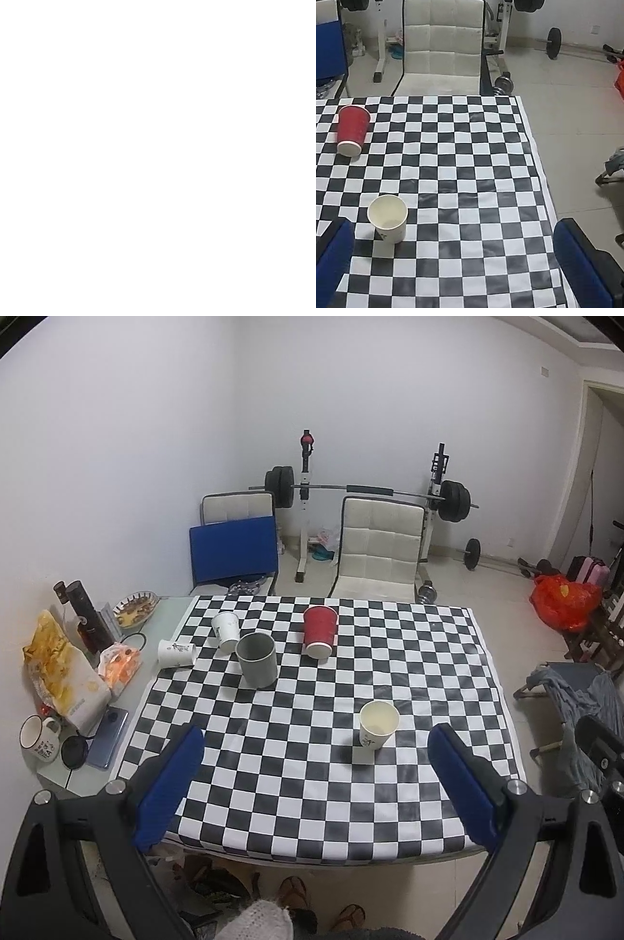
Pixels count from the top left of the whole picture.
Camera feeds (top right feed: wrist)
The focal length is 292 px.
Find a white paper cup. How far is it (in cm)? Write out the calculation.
Location: (388, 218)
Edge pixels: (378, 197), (403, 238)
Span in the image = sqrt((403 - 378)^2 + (238 - 197)^2) = 48 px
Physical span: about 10.0 cm
Distance from the camera = focal length * physical span / span in the image = 292 * 10.0 / 48 = 60.8 cm
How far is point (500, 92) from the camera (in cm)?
209.9
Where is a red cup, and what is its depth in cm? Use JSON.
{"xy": [352, 129], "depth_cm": 73.7}
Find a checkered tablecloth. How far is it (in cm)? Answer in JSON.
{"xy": [455, 247], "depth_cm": 59.7}
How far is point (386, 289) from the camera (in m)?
0.523
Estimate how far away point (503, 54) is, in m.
2.644
